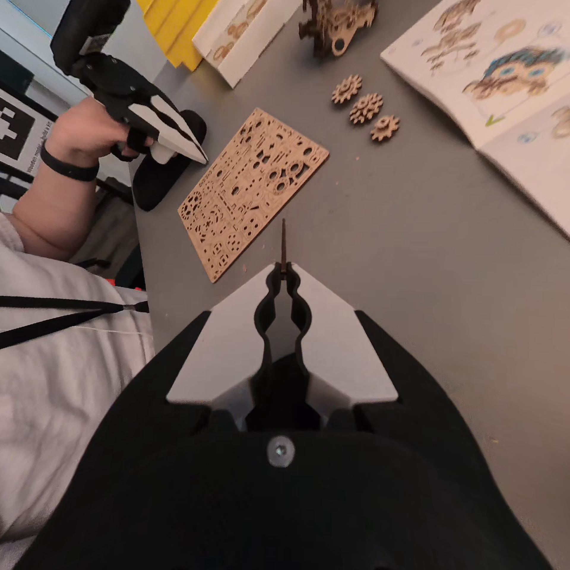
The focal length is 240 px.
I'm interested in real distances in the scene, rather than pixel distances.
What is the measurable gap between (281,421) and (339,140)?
9.70 inches

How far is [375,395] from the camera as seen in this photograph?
65 millimetres

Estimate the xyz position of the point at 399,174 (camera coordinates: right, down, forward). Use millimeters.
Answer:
(89, -86, 186)

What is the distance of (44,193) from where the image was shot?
1.234 ft

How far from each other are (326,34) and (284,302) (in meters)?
0.284

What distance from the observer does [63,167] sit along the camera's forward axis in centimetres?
34.9

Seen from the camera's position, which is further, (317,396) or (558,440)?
(558,440)

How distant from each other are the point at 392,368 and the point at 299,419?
0.356 ft

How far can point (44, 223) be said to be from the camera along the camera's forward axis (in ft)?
1.312

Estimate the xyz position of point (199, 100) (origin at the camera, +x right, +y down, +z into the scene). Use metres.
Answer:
(-0.156, -0.336, 0.435)

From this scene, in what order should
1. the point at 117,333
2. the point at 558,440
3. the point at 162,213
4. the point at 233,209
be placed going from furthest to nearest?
1. the point at 162,213
2. the point at 117,333
3. the point at 233,209
4. the point at 558,440

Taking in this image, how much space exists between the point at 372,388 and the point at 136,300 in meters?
0.401

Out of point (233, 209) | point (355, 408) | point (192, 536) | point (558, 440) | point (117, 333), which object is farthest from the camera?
point (117, 333)

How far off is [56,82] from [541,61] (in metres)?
3.083

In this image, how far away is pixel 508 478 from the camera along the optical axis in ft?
0.373

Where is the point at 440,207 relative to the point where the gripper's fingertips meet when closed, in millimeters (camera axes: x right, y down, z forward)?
(108, -40, 10)

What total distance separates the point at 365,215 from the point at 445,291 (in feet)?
0.268

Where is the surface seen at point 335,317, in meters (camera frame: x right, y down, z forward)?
(0.019, 0.012, 0.092)

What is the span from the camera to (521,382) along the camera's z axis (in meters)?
0.120

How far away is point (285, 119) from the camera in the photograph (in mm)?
283

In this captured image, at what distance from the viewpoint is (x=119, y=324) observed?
0.326 meters

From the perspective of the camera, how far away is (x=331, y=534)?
40 mm

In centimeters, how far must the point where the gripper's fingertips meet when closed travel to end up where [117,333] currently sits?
28.5

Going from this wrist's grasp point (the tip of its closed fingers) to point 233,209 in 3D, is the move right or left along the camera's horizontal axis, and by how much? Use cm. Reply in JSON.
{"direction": "left", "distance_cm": 6.0}

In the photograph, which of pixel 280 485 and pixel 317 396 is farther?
pixel 317 396

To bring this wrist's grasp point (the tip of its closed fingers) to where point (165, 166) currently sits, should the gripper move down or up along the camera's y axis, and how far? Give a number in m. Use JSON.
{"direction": "up", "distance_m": 0.181}

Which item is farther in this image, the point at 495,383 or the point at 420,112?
the point at 420,112
